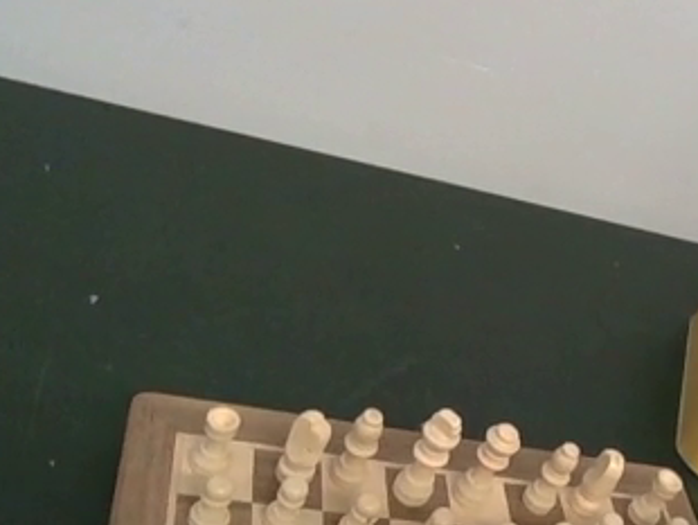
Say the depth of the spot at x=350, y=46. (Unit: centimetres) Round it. Approx. 66 cm.
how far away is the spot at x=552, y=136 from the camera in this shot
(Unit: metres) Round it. Approx. 0.71 m.
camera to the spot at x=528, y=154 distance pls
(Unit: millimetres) Approx. 724 mm.
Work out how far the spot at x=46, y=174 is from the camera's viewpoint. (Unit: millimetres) Approx. 547 mm.
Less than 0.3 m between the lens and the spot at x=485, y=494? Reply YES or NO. NO.
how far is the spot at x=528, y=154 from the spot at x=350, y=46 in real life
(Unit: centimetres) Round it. Approx. 17 cm.
